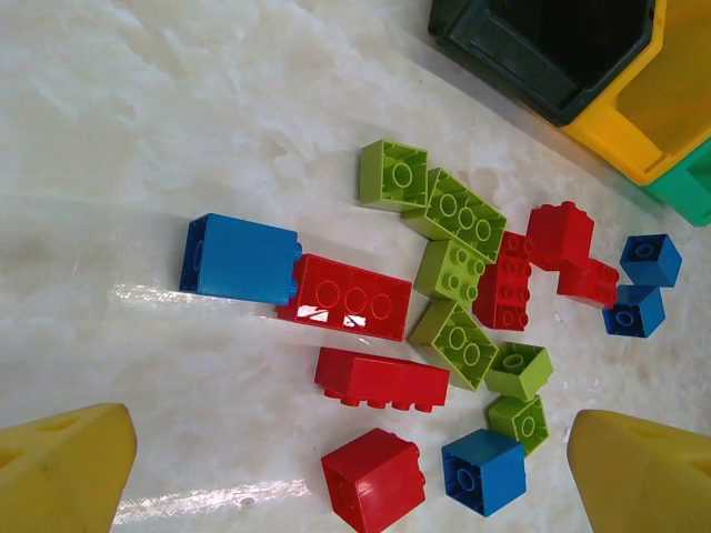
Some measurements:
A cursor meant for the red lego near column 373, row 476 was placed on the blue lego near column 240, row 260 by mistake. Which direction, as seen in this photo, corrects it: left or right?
Right

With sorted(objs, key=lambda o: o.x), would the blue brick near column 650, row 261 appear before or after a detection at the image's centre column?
After

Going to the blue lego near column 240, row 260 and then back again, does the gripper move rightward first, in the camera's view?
No

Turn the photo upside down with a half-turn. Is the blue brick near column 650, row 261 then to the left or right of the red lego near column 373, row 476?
Left

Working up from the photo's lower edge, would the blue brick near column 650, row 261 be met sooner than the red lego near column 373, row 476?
No

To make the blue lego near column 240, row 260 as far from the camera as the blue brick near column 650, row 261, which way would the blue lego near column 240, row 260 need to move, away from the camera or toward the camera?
Away from the camera

